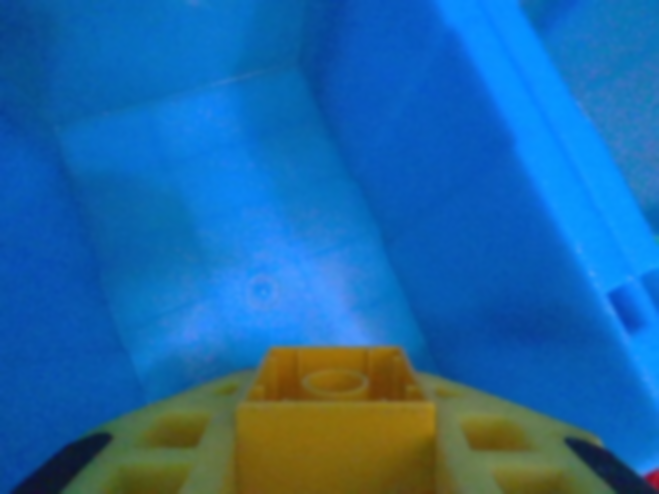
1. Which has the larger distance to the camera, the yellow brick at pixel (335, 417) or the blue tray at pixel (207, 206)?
The blue tray.
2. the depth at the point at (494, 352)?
5.5 inches.
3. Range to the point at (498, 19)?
4.1 inches.
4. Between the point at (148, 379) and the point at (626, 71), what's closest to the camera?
The point at (148, 379).
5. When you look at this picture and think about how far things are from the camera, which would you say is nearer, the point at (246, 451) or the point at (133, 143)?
The point at (246, 451).
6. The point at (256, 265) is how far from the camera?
7.4 inches.
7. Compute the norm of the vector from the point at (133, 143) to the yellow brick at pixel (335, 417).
6.9 inches.
